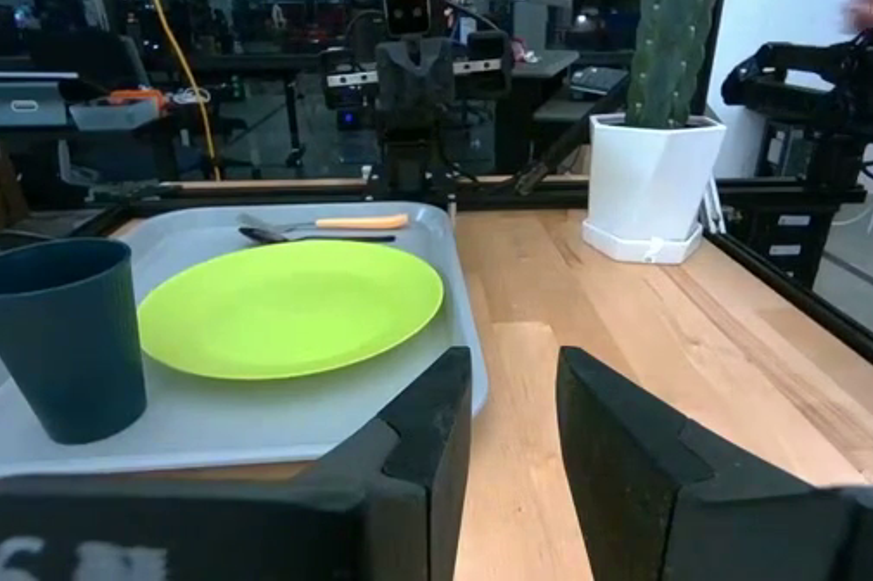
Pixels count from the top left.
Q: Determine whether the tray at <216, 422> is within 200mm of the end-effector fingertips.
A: no
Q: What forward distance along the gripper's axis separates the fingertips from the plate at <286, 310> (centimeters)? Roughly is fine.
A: approx. 34cm
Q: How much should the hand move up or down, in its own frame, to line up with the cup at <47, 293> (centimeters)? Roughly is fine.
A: 5cm down
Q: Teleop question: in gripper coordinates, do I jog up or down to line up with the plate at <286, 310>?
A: down
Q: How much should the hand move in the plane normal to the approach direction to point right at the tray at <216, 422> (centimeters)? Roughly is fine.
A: 16cm to the left / 15cm down
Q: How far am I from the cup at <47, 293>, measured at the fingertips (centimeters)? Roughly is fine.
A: approx. 28cm
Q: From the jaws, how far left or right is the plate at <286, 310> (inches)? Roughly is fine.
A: 6in to the left
